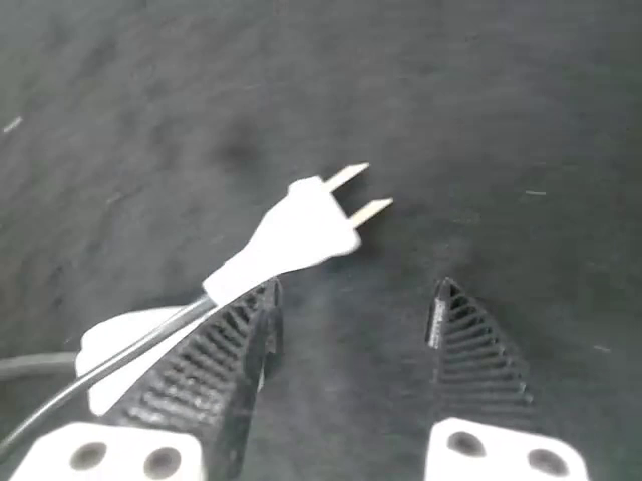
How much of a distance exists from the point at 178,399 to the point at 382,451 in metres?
0.08

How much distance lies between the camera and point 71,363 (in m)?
0.16

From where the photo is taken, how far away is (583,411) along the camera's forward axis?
5.08 inches

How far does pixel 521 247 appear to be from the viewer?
12.8 centimetres

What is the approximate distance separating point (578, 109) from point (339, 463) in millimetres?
125

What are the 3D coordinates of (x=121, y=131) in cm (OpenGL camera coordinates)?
(-6.2, 3.3, -14.7)

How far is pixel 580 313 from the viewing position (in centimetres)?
12.6

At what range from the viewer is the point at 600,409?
128 mm

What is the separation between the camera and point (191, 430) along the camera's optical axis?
0.08m

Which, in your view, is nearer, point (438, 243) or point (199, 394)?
point (199, 394)

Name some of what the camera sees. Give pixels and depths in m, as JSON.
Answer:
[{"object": "white two-prong plug", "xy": [299, 228], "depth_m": 0.133}]

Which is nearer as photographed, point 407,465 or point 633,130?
point 633,130

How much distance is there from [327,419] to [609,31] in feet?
0.44

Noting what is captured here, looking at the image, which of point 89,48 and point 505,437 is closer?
point 505,437

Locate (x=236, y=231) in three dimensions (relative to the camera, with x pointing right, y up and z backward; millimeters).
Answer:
(-25, 1, -144)

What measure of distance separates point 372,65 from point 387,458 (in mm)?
118

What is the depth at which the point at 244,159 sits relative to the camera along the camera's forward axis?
14.0 cm

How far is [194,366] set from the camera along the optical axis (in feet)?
0.30
